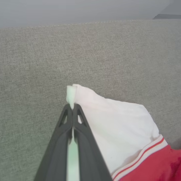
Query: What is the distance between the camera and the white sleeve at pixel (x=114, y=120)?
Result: Roughly 16.7 cm.
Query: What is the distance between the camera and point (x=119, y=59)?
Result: Roughly 20.8 cm.
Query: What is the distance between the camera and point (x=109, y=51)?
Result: Roughly 20.6 cm.
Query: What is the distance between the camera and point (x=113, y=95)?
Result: Roughly 18.8 cm.
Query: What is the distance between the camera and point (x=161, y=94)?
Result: Roughly 22.1 cm.
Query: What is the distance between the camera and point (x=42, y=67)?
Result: Roughly 16.1 cm.
